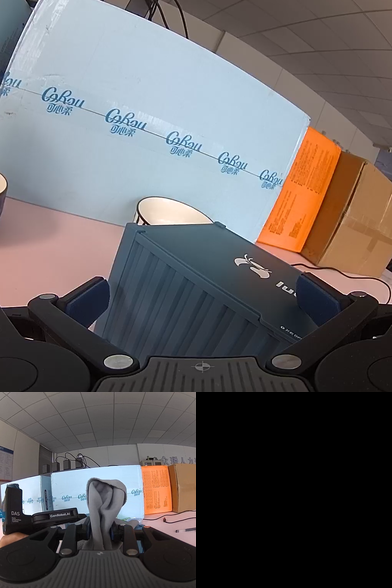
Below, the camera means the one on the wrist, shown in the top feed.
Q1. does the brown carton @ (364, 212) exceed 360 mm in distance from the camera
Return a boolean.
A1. True

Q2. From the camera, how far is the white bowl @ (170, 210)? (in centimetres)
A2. 41.8 cm.

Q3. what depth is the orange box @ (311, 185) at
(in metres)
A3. 0.658 m.

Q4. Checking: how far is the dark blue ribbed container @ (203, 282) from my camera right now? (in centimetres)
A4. 12.8 cm.

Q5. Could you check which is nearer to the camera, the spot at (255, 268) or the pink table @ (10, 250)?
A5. The spot at (255, 268).

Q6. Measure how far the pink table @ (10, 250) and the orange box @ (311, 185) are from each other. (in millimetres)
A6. 630 mm.

